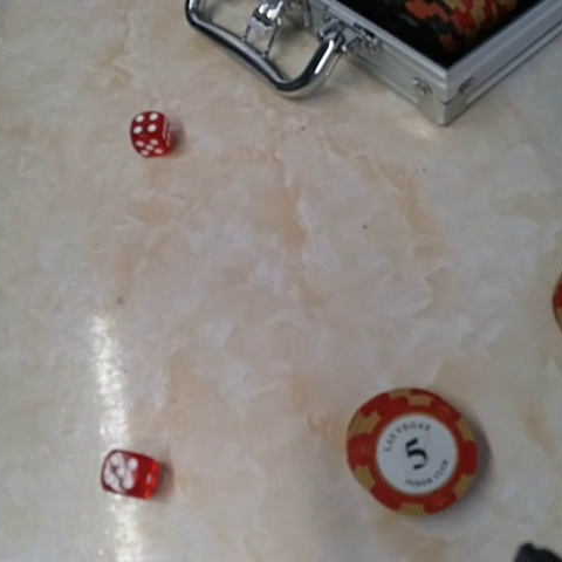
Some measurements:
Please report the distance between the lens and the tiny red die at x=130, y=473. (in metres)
0.20 m

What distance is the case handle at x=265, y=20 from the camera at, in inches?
11 in

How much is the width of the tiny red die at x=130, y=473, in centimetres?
2 cm

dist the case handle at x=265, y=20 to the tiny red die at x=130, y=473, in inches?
9 in

